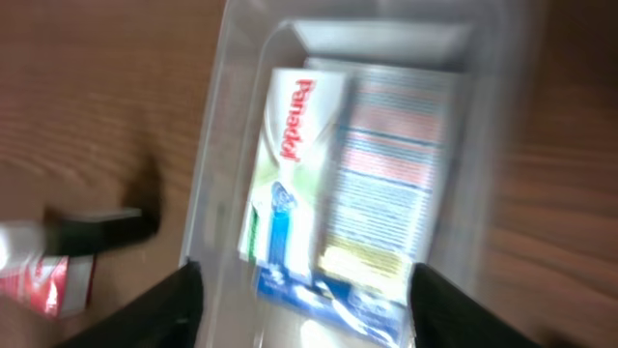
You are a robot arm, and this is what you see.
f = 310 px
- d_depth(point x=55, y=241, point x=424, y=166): 4.3 centimeters.
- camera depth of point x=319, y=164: 17.8 centimeters.
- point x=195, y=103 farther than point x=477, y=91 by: 7.2 centimeters.
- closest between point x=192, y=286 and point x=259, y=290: Point x=192, y=286.
